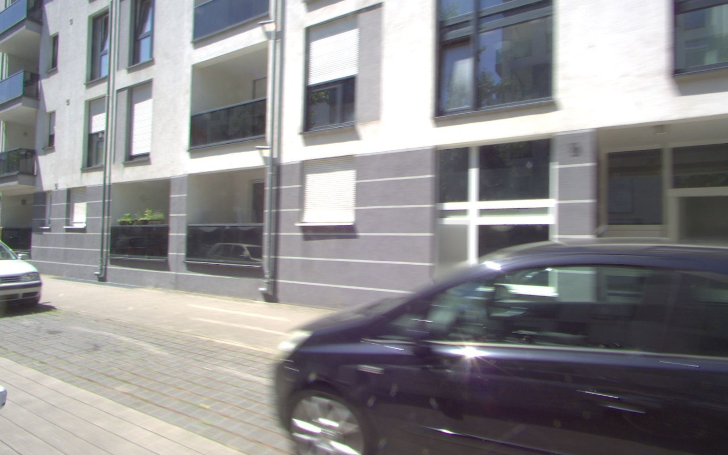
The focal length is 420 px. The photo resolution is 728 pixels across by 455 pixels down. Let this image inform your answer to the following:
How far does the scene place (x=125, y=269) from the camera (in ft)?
41.5

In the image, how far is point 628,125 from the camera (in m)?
5.81

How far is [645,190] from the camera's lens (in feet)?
34.6

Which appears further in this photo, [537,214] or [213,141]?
[213,141]

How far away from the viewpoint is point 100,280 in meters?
12.9

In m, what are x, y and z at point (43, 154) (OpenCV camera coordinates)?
(-12.23, -2.69, 16.16)

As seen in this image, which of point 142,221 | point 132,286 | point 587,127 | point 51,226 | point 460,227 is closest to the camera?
point 587,127

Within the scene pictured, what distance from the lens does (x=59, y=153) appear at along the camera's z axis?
1541 centimetres

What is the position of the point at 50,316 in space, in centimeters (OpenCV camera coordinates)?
(-550, 151, 742)

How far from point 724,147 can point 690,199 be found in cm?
131

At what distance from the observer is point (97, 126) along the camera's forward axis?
14301 mm

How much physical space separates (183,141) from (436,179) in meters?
7.48

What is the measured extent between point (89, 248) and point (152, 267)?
3.68 metres

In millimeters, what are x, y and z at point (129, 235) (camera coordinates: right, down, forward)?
(-7113, 231, 12746)

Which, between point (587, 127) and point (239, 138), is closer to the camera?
point (587, 127)

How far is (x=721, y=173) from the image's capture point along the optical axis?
31.8 ft

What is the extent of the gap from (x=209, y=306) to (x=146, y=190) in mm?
7385

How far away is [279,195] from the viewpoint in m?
9.36

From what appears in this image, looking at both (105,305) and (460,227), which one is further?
(105,305)

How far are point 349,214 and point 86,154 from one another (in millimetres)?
11207

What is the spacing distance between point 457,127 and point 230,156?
5848 millimetres

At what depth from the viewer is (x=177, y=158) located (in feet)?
37.7

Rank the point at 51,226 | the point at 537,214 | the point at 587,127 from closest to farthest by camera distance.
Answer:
the point at 587,127
the point at 537,214
the point at 51,226
